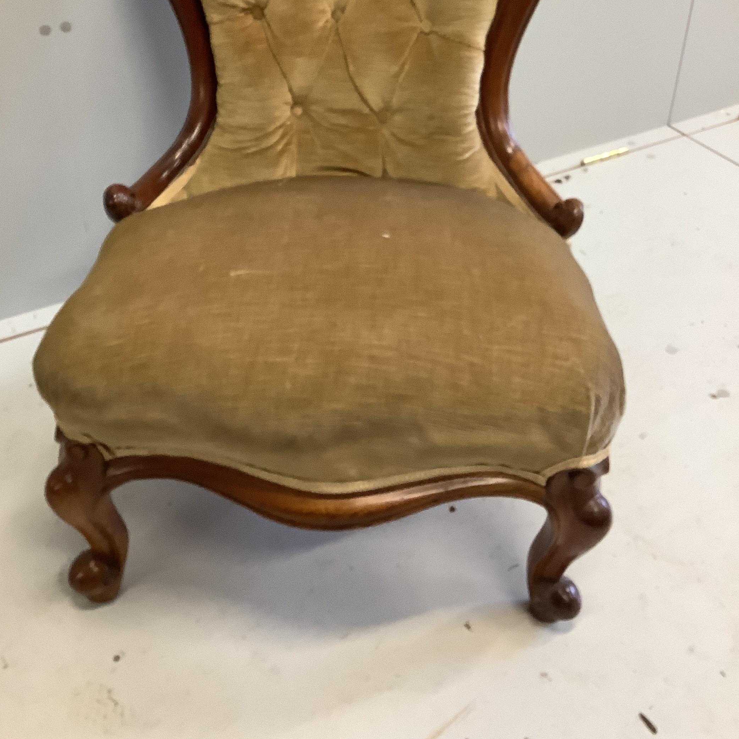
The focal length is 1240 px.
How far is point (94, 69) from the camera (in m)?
1.608
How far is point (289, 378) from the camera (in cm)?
113.6
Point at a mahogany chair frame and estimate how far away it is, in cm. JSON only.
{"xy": [492, 116], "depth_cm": 142.1}
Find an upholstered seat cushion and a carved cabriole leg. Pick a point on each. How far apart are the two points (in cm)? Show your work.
Upholstered seat cushion: pixel (336, 335), depth ~ 115.6 cm
Carved cabriole leg: pixel (89, 519), depth ~ 129.0 cm
Offset across the image ~ 32.4 cm
Depth offset = 129.0 - 115.6 = 13.4 cm
Distance = sqrt(offset across the image**2 + depth offset**2) = sqrt(32.4**2 + 13.4**2) = 35.1 cm
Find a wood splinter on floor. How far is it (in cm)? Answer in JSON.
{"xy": [442, 729], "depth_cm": 125.5}
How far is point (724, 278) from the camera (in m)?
1.799
